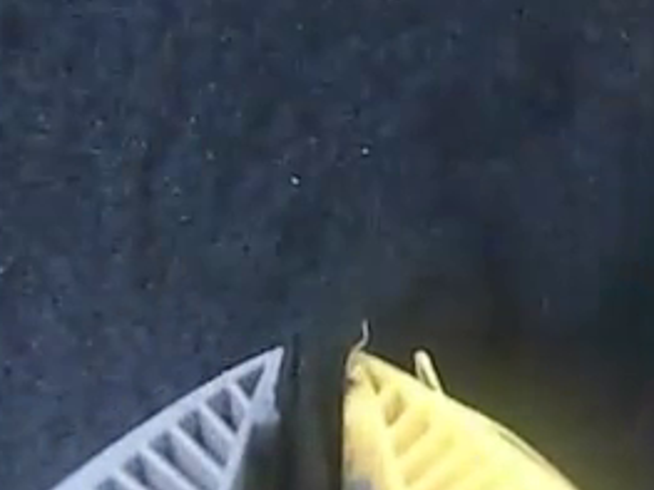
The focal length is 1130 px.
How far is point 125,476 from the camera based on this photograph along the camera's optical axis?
0.356 feet

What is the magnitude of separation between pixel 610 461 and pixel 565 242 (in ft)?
0.090

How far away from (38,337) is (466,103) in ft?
0.204

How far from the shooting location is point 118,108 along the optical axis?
0.148 m

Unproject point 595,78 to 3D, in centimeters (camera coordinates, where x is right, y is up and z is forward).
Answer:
(3.4, 2.1, 14.1)

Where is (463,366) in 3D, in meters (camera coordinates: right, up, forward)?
(0.017, -0.015, 0.142)

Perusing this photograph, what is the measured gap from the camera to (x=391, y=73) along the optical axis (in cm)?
14.4

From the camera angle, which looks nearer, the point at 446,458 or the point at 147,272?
the point at 446,458

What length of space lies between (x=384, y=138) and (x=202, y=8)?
0.095ft

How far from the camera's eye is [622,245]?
140 mm

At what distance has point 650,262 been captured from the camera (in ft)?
0.459

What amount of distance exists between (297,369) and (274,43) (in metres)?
0.042

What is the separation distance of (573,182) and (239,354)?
0.048 m

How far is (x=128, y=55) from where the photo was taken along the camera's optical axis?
148 millimetres

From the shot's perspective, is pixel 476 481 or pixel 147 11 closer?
pixel 476 481

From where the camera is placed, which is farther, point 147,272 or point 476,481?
point 147,272

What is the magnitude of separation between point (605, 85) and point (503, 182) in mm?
18

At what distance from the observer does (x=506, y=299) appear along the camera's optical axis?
0.464 ft

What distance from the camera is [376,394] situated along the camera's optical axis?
12.1 centimetres

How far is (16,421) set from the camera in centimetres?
14.8

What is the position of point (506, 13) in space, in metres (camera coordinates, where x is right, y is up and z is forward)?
(0.023, 0.030, 0.143)
